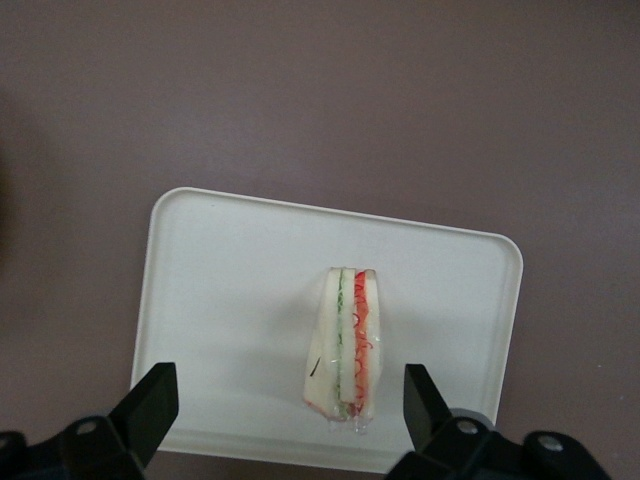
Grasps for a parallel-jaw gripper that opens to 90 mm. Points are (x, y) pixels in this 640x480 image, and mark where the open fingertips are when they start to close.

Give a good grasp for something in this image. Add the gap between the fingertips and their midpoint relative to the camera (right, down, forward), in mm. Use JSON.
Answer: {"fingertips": [[310, 335], [390, 350]], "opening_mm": 81, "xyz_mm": [27, 96, 381]}

